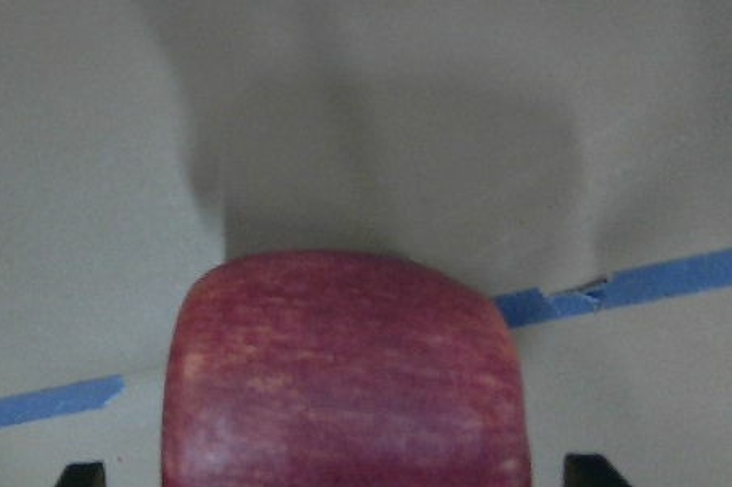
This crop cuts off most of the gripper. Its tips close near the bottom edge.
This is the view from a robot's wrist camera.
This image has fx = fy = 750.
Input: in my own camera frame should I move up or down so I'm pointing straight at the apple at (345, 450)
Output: up
